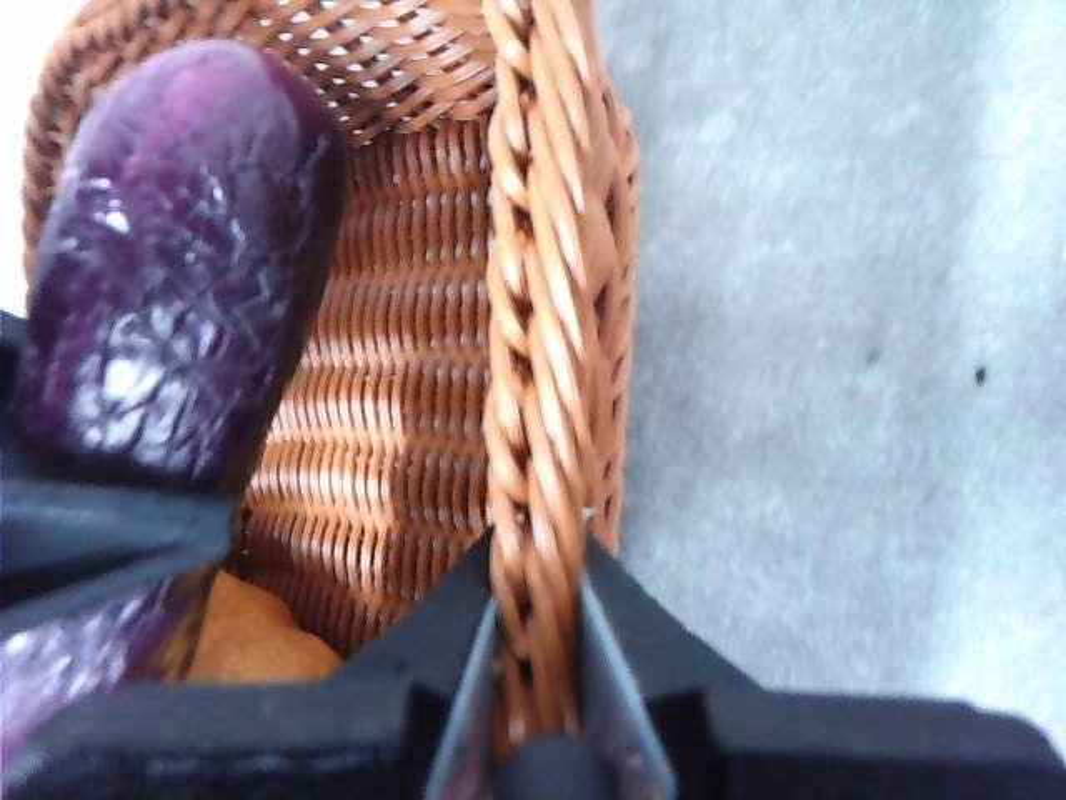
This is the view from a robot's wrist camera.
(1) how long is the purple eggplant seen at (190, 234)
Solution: 7.8 centimetres
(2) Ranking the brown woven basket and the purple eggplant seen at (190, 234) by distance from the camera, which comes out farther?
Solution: the brown woven basket
